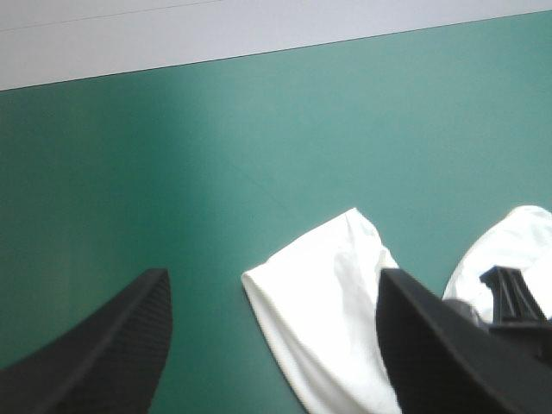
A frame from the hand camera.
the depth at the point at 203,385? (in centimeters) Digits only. 37.4
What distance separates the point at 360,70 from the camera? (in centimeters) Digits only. 62.9
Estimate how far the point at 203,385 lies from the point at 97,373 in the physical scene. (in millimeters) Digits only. 333
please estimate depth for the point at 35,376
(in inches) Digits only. 2.7
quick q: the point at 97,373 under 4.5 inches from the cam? Yes
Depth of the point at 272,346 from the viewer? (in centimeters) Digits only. 38.7
